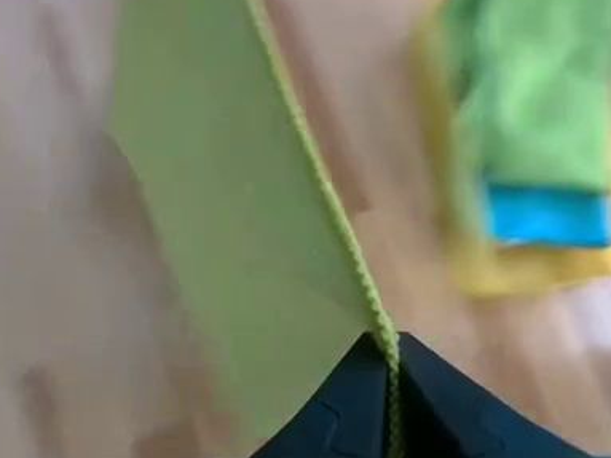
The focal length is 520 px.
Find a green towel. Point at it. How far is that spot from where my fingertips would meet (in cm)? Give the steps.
Where the fingertips would meet: pixel (390, 356), depth ~ 10.9 cm
Green towel: pixel (535, 48), depth ~ 40.9 cm
Ahead = object depth - fingertip depth = 40.9 - 10.9 = 30.0 cm
Right of the fingertips ~ 14.5 cm
Down from the fingertips ~ -19.3 cm
Straight-line distance = sqrt(ahead**2 + right**2 + down**2) = sqrt(30.0**2 + 14.5**2 + (-19.3)**2) = 38.5 cm
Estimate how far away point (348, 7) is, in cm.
43.6
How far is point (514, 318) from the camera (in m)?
0.424
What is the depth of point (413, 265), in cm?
40.6
